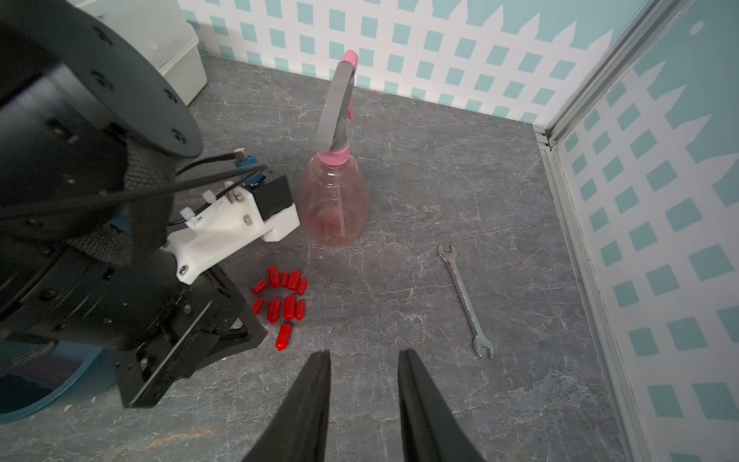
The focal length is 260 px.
Prompt: which one closer to gripper, the pink spray bottle or the small wrench?
Response: My pick is the pink spray bottle.

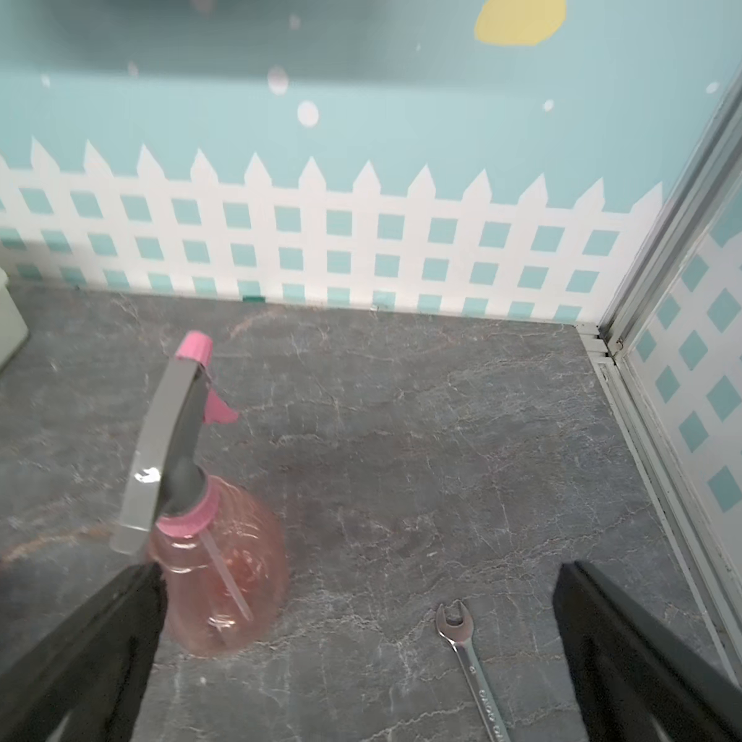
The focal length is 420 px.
Prompt: which one closer to gripper, the pink spray bottle at <222, 566> or the wrench at <470, 669>?
Response: My pick is the pink spray bottle.

